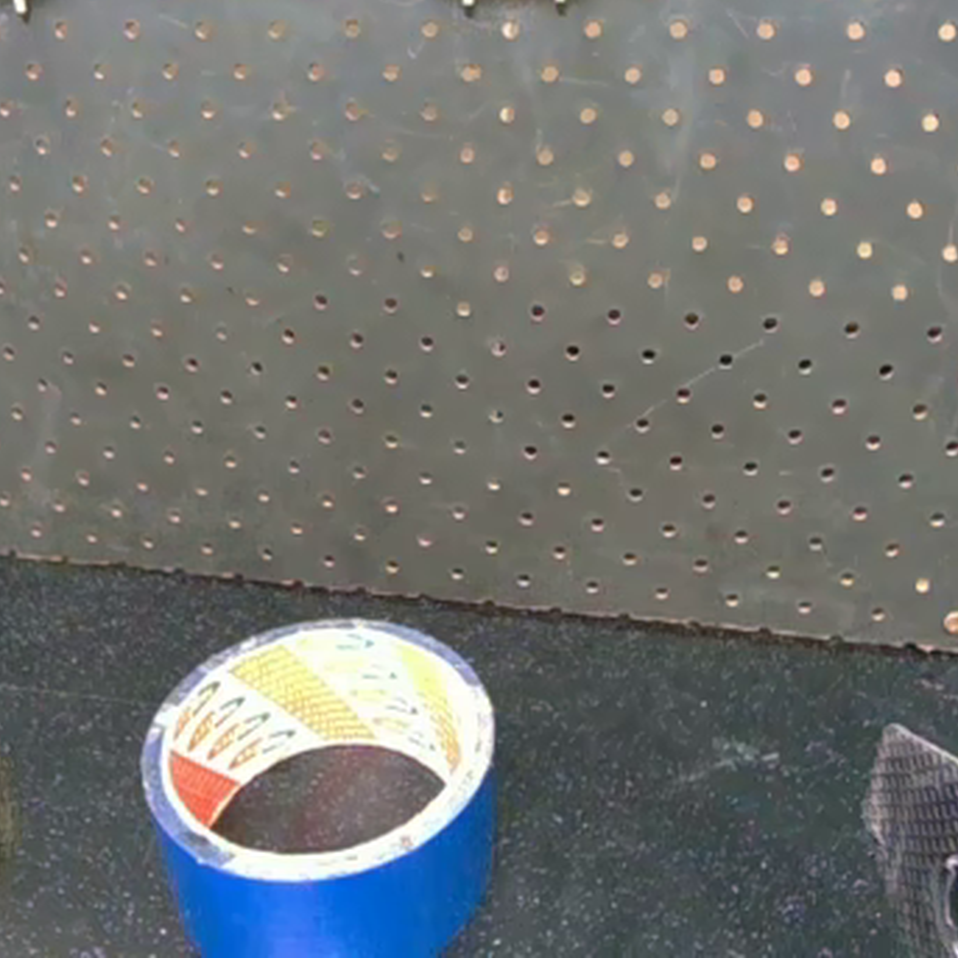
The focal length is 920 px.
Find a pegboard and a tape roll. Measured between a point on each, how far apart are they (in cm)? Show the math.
Pegboard: pixel (747, 297), depth ~ 29.6 cm
Tape roll: pixel (344, 691), depth ~ 28.5 cm
Gap across the image ~ 17.9 cm
Depth gap = 29.6 - 28.5 = 1.1 cm
Total distance = sqrt(gap across the image**2 + depth gap**2) = sqrt(17.9**2 + 1.1**2) = 17.9 cm
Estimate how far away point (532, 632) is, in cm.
34.3
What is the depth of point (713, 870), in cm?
25.8
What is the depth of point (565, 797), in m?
0.280
